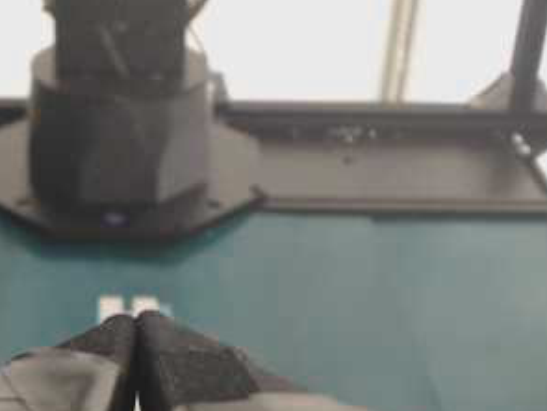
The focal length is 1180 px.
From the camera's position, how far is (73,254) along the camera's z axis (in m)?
0.66

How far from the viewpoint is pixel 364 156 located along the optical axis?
821 mm

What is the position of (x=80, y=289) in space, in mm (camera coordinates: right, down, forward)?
(-102, 45, 620)

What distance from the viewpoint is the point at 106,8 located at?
2.014 ft

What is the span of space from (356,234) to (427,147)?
0.16 metres

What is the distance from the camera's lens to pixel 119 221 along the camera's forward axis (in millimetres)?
670

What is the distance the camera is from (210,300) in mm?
619

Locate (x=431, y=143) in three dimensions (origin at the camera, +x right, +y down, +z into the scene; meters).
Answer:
(0.110, -0.043, 0.852)

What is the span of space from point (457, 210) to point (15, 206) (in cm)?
27.2

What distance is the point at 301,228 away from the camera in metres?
0.70

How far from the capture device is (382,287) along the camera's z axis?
64.8 centimetres

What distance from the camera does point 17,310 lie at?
1.960 feet

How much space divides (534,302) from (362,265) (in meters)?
0.10

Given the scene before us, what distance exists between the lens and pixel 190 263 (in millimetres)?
655

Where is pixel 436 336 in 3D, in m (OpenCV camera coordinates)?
(0.084, 0.068, 0.623)

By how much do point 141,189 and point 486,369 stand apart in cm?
21.6
